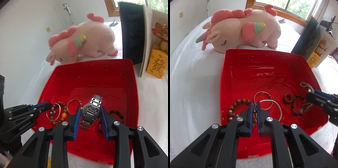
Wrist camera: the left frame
How much further away from here is the open book @ x=131, y=33 than the silver metal watch @ x=92, y=103? -> 2.7cm
Please report the distance between the lens and the spot at pixel x=89, y=74. -> 26.4cm
What depth would a depth sensor at the camera report for the spot at pixel x=93, y=88? -> 24.1cm
